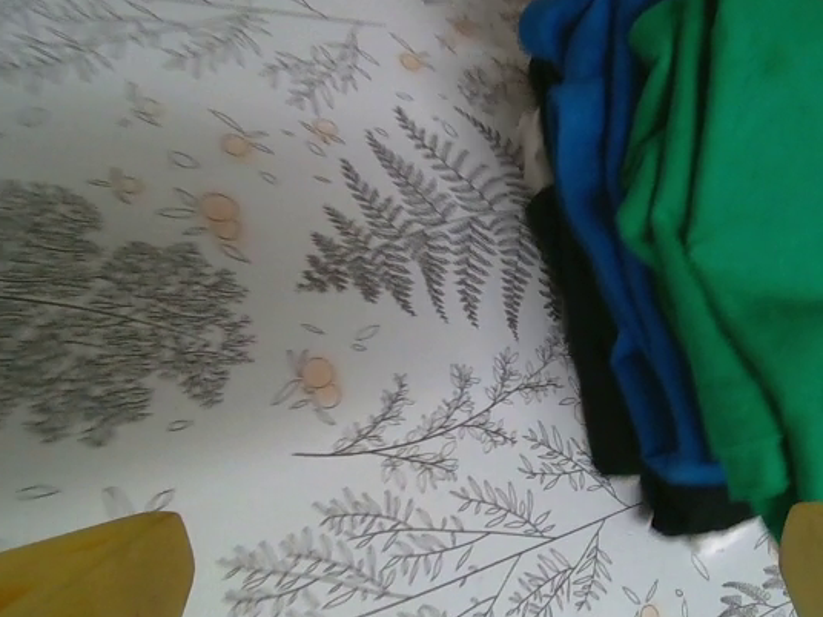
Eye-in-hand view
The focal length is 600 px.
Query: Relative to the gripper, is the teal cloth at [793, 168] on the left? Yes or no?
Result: No.
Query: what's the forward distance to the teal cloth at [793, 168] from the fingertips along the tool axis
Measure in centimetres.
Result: 12.4
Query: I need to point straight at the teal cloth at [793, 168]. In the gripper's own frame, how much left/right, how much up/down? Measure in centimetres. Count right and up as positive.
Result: 10.0, 3.1
